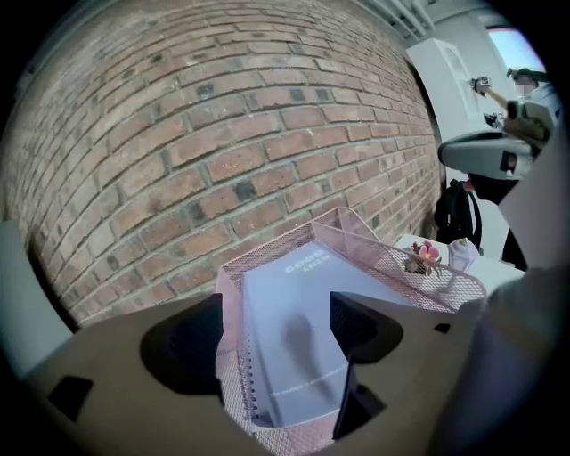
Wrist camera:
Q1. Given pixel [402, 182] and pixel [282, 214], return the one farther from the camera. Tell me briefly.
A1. That's pixel [402, 182].

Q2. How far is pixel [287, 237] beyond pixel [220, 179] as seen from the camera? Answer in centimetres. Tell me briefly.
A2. Pixel [287, 237] is 7.0 cm farther back.

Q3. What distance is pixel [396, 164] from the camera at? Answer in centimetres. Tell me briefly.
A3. It's roughly 41.0 cm from the lens.

